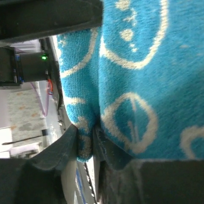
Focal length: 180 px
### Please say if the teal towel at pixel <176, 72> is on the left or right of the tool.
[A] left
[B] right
B

